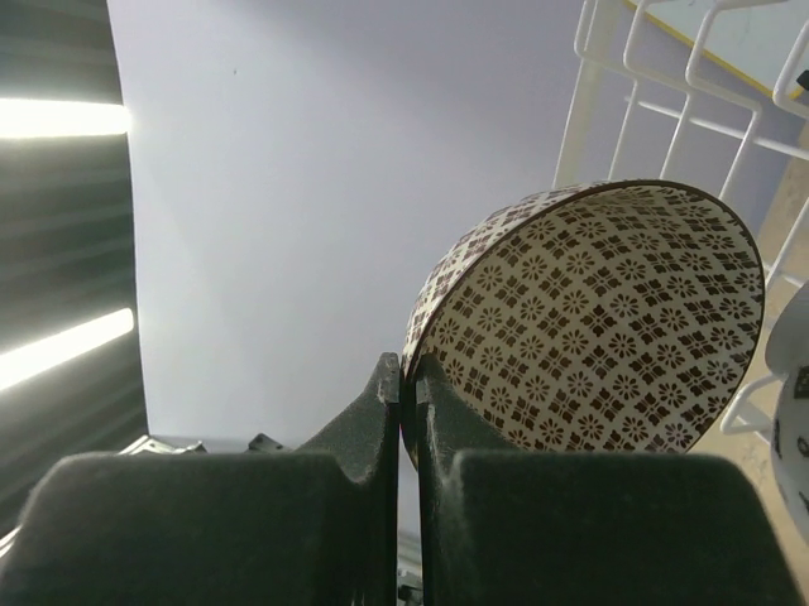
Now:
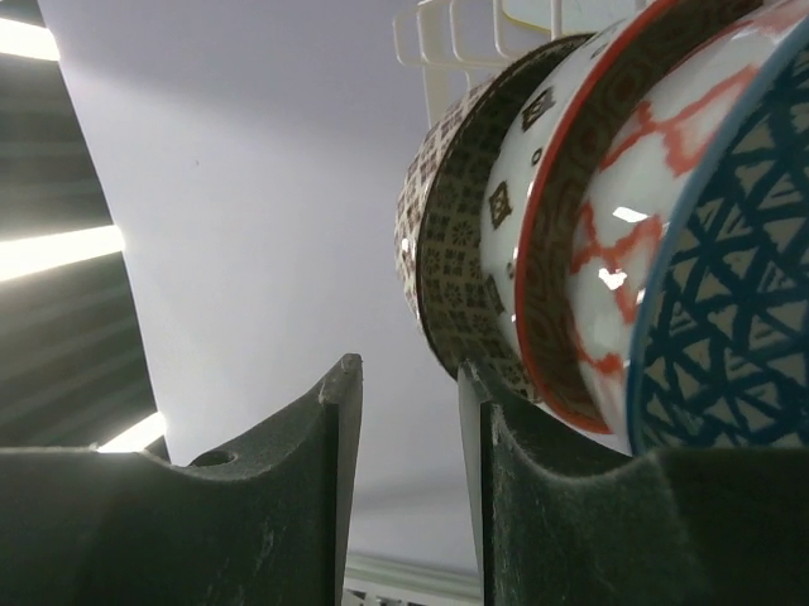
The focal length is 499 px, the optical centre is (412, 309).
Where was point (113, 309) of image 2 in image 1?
[108, 193]
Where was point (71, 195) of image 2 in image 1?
[83, 59]
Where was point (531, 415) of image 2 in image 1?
on the gripper
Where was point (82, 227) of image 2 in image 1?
[90, 100]
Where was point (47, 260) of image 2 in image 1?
[47, 127]
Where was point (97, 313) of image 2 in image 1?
[90, 194]
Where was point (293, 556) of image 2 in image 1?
on the gripper
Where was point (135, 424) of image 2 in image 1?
[108, 316]
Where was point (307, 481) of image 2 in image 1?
on the gripper
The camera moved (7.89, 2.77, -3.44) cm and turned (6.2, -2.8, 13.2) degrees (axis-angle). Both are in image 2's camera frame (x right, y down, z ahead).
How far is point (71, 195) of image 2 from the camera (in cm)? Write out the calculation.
Same point in image 1: (83, 59)
Lens distortion: small
Corrected for the turn = (83, 59) rotated by (-6.2, 2.8, -13.2) degrees = (90, 201)
Disparity in x = 90 - 71 = 19 px
Pixels from centre = 90 - 412 = -322 px
Depth = (focal length · move right - pixels from centre · move ahead) / disparity = (499 · 7.89 - (-322) · (-3.44)) / 19 = (3937.11 - 1107.68) / 19 = 2829.43 / 19 = 148.9 cm
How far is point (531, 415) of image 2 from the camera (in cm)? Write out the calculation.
Same point in image 1: it moves with the camera, so can't triangulate
Depth by eye ≈ 9.4 cm
